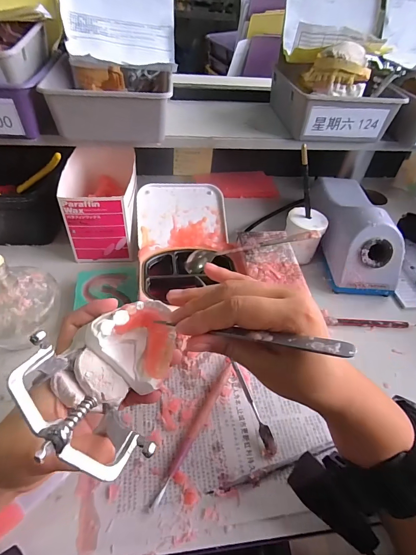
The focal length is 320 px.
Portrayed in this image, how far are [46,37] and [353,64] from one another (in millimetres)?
429

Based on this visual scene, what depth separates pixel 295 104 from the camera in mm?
455

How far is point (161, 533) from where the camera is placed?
0.25 metres

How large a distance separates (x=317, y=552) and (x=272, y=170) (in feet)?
2.08

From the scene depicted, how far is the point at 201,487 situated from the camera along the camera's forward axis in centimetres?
27.7

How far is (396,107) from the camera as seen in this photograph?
447 millimetres

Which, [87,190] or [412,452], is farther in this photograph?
[87,190]

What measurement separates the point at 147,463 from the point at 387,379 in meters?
0.28

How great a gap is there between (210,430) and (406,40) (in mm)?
663

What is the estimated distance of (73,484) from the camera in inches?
10.71

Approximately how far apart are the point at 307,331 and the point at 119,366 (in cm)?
13.3

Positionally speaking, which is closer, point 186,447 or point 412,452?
point 412,452

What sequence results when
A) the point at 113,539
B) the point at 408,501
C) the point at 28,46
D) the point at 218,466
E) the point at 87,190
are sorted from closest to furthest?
1. the point at 408,501
2. the point at 113,539
3. the point at 218,466
4. the point at 28,46
5. the point at 87,190

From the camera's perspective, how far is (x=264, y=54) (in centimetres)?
76.1

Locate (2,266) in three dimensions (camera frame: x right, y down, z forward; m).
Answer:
(-0.200, -0.010, 0.311)

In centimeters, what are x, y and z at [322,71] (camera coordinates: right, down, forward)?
(15.5, -27.9, 43.4)

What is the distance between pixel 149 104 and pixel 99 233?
17.4 centimetres

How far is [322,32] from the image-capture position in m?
0.45

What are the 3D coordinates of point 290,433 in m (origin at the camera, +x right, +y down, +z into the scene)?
(0.081, 0.152, 0.314)

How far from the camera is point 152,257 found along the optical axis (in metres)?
0.40

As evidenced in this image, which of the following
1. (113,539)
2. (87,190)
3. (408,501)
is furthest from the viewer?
(87,190)

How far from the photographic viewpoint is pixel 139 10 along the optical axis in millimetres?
456

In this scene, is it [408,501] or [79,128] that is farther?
[79,128]
